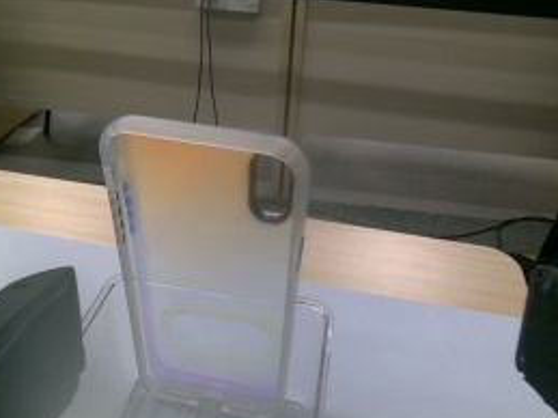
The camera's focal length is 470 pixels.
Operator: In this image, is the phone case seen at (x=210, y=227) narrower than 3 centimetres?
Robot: no
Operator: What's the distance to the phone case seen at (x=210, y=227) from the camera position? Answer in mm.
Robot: 177
